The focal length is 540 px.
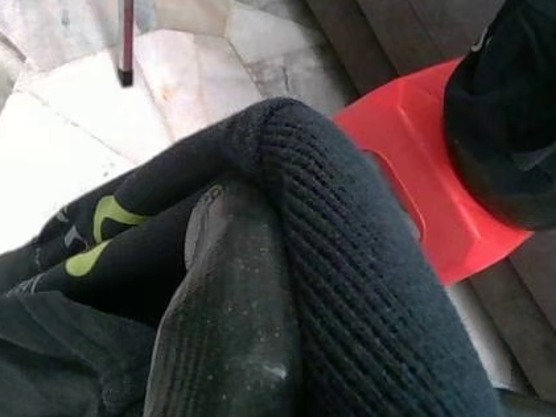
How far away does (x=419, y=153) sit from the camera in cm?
70.5

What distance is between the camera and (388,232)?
2.66 inches

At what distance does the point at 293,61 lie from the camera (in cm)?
121.5

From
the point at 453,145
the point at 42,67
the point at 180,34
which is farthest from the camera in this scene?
the point at 180,34

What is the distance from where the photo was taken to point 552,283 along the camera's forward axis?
100.1 centimetres

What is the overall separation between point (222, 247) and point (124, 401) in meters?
0.051

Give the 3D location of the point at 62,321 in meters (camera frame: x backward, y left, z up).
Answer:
(-0.115, 0.047, -0.024)

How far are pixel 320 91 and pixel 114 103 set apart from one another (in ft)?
1.628

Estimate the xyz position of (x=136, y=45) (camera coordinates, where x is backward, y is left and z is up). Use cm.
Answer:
(-100.4, 27.5, 31.9)

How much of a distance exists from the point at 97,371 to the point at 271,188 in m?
0.060

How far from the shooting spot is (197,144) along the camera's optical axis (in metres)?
0.104

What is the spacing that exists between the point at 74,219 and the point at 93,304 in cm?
2.8

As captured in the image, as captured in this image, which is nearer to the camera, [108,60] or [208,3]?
[108,60]

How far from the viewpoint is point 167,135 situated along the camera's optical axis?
0.977 m

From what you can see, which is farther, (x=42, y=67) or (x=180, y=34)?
(x=180, y=34)

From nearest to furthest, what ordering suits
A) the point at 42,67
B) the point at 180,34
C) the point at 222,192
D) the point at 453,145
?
the point at 222,192, the point at 453,145, the point at 42,67, the point at 180,34

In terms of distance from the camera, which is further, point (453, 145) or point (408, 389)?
point (453, 145)

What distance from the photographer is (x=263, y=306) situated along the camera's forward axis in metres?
0.062

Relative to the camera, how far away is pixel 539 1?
0.489 metres

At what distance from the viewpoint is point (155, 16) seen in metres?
1.050

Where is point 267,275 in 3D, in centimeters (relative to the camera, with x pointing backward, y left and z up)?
(-6.5, 0.1, -0.8)

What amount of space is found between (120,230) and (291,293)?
68 mm
